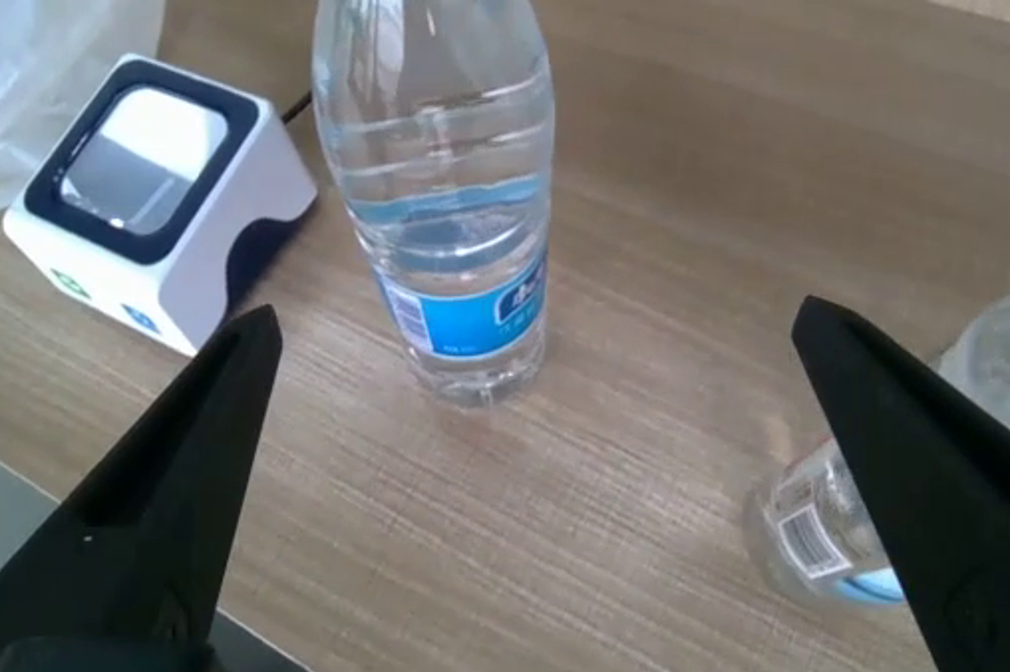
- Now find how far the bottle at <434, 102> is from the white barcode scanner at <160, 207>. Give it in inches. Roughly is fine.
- 8 in
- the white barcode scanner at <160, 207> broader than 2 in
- yes
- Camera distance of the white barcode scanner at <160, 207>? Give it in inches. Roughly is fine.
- 11 in
